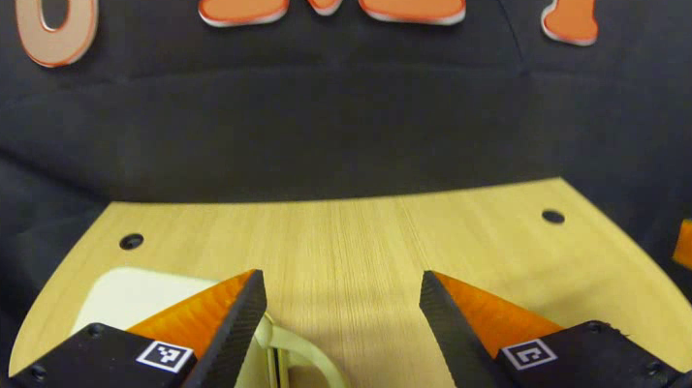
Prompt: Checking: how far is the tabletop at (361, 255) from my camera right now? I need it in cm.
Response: Approximately 52.5cm.

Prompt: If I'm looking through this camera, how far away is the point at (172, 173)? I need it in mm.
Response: Approximately 530mm.

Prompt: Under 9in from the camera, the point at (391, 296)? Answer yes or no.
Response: No.

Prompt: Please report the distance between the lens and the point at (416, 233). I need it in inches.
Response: Approximately 22.2in.

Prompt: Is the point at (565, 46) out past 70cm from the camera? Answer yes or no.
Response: No.

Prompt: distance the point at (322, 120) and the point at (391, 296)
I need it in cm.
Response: Approximately 33.2cm.

